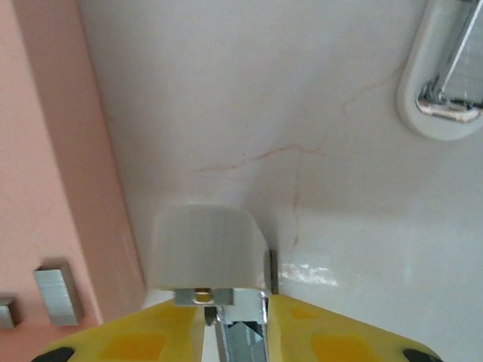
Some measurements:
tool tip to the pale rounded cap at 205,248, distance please My estimate: 3.7 centimetres.
